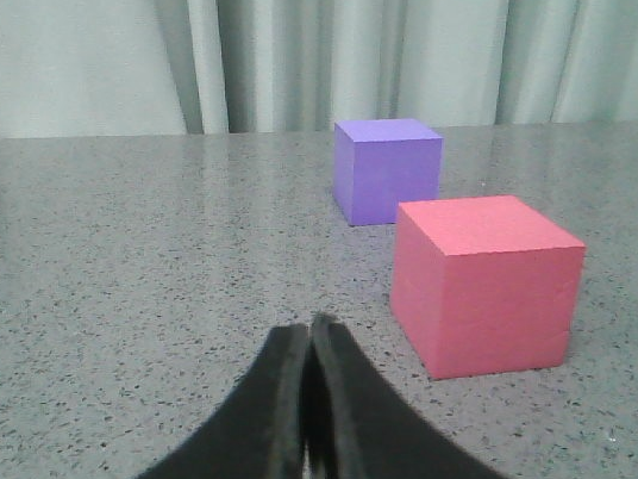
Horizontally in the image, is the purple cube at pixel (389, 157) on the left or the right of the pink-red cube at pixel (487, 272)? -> left
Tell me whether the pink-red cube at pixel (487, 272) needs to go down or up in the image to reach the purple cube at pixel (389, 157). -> up
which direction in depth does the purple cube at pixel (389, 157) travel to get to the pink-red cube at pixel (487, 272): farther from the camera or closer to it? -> closer
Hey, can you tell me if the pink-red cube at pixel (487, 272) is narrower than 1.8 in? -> No
